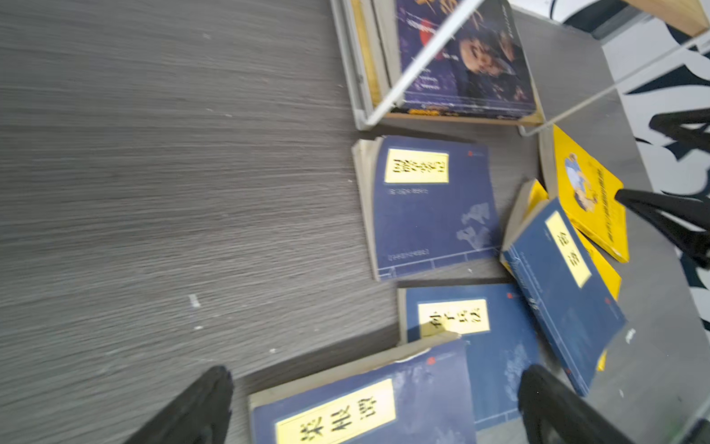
the point at 573,155 or the navy book at 365,425 farther away - The point at 573,155
the point at 53,420 z-depth - 18.8 cm
viewer distance to the point at 190,136 - 25.1 cm
depth reading for the point at 530,111 - 35.7 cm
line length the point at 573,155 to the navy book at 365,425 - 47.9 cm
nearer to lens (the point at 96,397 / the point at 415,392) - The point at 96,397
estimated depth of the point at 490,254 - 35.3 cm
true distance the point at 53,420 to the point at 190,136 - 18.7 cm
